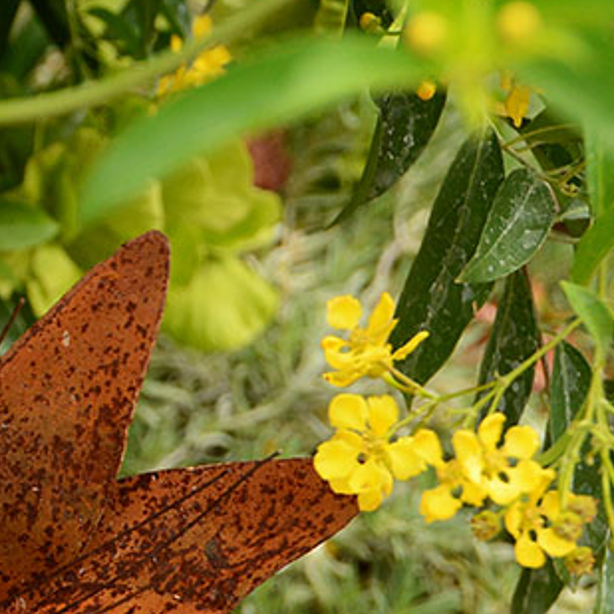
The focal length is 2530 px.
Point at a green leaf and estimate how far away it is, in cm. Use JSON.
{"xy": [239, 112], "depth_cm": 44.9}
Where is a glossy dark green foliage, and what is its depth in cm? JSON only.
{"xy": [448, 259], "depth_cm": 69.3}
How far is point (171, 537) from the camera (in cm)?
63.5
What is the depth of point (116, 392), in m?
0.64
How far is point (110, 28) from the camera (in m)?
0.88
